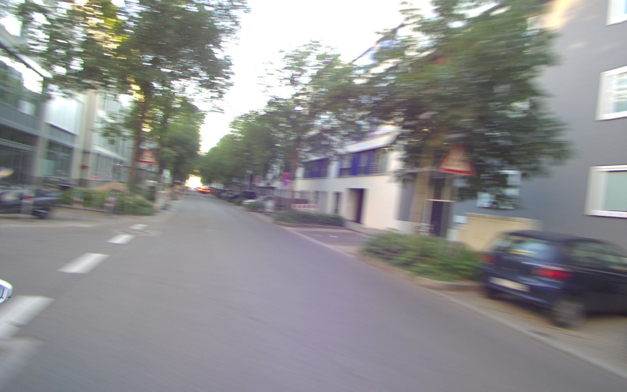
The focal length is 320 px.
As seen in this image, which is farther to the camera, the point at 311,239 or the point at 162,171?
the point at 162,171

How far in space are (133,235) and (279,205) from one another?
16280 millimetres

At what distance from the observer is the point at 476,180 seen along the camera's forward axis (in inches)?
343

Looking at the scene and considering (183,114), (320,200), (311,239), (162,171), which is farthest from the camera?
(320,200)

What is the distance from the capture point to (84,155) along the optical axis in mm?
28725

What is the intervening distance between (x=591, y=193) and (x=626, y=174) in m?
0.98

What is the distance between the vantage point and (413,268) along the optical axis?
8114mm

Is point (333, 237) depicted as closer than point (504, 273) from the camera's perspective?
No

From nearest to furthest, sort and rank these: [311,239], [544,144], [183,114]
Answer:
1. [544,144]
2. [311,239]
3. [183,114]

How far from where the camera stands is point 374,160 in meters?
23.4

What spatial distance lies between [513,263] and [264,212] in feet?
75.9

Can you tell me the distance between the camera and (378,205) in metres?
21.4

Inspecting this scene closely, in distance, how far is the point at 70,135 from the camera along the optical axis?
78.6 feet

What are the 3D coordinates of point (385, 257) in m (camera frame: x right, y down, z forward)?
(1.94, 1.38, 8.84)

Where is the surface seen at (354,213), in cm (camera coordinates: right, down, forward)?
(320, 68, 2638)

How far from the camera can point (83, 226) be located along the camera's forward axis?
33.3ft

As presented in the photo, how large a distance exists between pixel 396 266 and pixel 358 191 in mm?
17940

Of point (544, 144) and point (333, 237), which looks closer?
point (544, 144)

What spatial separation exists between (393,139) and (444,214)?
11088 mm

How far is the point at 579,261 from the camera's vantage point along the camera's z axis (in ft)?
19.6

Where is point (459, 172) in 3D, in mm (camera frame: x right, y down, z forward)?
(3481, -753, 7735)

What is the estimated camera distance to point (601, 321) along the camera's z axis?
20.2 feet

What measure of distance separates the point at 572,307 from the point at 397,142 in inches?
202
